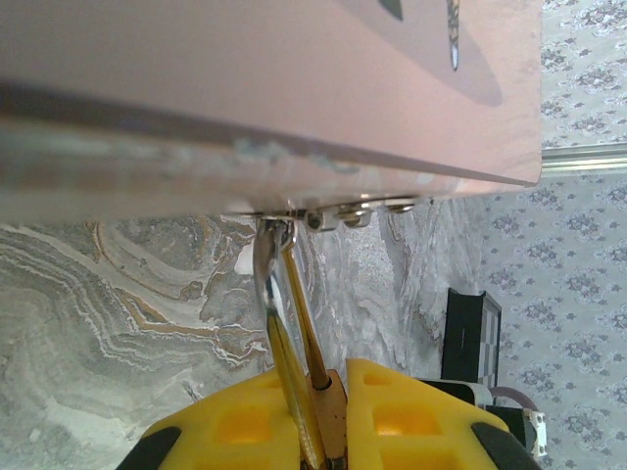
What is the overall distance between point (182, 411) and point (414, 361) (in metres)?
0.33

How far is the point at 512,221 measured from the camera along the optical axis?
768mm

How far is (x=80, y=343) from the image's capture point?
10.3 cm

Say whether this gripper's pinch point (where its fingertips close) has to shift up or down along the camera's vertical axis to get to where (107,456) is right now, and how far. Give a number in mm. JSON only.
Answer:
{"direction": "down", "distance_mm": 29}

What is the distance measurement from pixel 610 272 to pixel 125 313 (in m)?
0.79

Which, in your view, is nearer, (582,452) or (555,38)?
(555,38)

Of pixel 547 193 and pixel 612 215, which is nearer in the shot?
pixel 612 215

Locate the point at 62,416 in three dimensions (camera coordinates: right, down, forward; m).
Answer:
(-0.067, 0.047, 0.099)

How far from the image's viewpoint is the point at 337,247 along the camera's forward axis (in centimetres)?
22.5

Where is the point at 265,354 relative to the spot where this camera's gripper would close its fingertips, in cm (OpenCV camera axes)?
(-2.5, 1.8, 7.8)

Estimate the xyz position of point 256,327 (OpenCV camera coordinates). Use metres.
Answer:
(-0.027, 0.039, 0.164)

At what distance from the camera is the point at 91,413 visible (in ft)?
0.35

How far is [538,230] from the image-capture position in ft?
2.42

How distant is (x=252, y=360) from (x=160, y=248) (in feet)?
0.22

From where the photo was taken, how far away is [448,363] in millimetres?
443

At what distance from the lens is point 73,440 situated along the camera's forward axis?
0.333 ft

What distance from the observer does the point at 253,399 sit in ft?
0.23

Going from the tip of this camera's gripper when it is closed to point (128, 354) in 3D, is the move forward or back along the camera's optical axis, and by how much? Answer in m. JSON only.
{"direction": "forward", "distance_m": 0.022}

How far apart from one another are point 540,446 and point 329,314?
0.12m

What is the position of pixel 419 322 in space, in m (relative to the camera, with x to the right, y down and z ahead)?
(0.098, 0.084, 0.370)

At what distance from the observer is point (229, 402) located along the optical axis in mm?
69

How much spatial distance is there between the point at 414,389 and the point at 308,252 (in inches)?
5.12

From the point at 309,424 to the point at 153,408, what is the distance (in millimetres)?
83

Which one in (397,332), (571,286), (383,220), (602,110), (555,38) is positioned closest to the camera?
(383,220)

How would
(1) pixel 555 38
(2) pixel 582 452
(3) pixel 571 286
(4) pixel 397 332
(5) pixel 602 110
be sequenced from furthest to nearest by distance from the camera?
1. (3) pixel 571 286
2. (5) pixel 602 110
3. (2) pixel 582 452
4. (1) pixel 555 38
5. (4) pixel 397 332

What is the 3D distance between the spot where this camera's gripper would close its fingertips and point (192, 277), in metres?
0.07

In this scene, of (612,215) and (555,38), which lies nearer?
(555,38)
